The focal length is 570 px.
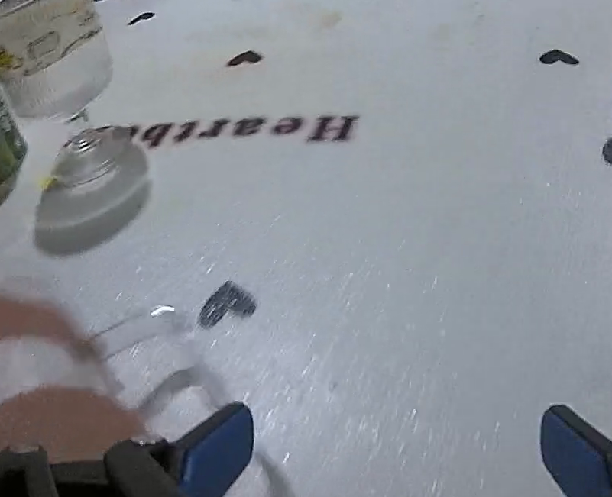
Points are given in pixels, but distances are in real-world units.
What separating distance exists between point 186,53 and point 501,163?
30.7 centimetres

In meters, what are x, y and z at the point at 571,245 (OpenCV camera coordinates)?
(0.114, -0.002, 0.227)

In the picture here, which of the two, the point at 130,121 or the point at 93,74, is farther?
the point at 130,121

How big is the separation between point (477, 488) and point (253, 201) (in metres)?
0.18

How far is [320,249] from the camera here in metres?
0.26

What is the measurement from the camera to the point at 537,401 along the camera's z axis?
0.18 m

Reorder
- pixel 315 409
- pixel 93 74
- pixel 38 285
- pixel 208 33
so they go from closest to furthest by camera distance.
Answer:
1. pixel 315 409
2. pixel 38 285
3. pixel 93 74
4. pixel 208 33

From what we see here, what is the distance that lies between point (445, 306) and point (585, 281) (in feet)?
0.20

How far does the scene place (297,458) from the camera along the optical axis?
186 millimetres

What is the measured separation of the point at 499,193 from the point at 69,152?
283 millimetres

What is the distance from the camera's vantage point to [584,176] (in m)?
0.26

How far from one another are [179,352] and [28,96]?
0.19 meters

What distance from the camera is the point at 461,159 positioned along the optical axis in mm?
285

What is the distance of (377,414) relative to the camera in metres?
0.19

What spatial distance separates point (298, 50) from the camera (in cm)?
42.3

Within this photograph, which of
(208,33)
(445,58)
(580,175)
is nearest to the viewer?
(580,175)

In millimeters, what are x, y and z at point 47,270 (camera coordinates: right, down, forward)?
(-144, 11, 292)

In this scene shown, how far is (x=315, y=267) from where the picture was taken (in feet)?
0.82

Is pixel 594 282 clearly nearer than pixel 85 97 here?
Yes

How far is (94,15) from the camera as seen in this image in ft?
1.01

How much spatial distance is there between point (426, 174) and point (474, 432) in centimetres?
14.4

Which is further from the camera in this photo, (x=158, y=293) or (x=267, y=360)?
(x=158, y=293)

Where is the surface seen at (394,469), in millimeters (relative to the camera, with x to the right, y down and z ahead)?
(28, 73, 176)
